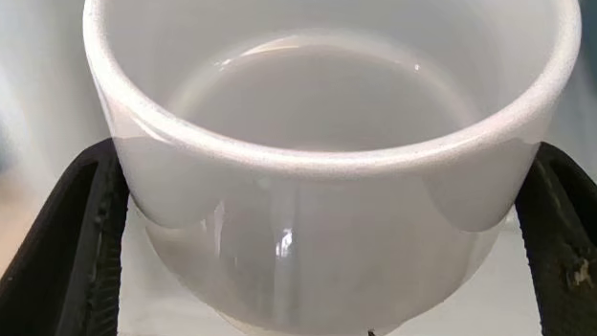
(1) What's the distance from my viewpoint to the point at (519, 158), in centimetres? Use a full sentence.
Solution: The estimated depth of the point at (519, 158) from the camera is 9.1 cm.
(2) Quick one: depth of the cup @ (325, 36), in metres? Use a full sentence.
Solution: The estimated depth of the cup @ (325, 36) from the camera is 0.140 m.
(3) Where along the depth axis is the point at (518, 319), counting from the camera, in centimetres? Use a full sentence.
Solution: From where the picture was taken, the point at (518, 319) is about 23.8 cm away.
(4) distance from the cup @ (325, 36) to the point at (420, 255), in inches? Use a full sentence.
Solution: From the cup @ (325, 36) to the point at (420, 255) it is 2.5 in.
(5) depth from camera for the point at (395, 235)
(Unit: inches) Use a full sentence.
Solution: In this image, the depth of the point at (395, 235) is roughly 3.5 in.
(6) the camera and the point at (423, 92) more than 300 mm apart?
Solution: No.
